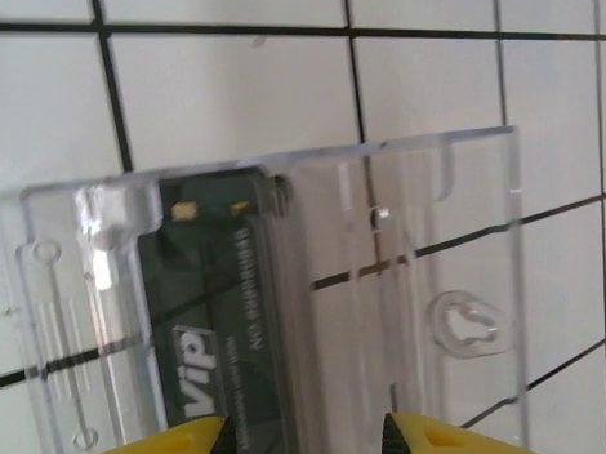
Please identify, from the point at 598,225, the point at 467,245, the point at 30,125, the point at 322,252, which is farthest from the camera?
the point at 598,225

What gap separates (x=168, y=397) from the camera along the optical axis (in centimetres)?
13.4

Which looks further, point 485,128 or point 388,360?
point 485,128

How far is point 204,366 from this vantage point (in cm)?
12.4

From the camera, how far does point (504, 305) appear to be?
27.9 centimetres

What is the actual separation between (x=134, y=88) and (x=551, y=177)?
0.240m

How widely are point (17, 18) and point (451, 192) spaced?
0.192 metres

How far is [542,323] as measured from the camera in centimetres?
30.1

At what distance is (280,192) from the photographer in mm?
109

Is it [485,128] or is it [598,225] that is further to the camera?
[598,225]

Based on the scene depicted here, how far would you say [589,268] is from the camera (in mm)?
329

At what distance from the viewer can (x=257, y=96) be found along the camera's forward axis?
0.190m

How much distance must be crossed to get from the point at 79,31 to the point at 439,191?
0.166m

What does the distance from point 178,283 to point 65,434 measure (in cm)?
7.4

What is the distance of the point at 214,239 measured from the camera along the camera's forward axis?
11.5 cm

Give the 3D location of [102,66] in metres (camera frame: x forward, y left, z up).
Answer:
(0.160, 0.062, 0.050)

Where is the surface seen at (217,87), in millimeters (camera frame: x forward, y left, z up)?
(181, 30, 49)

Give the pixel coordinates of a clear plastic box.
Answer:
(428, 237)
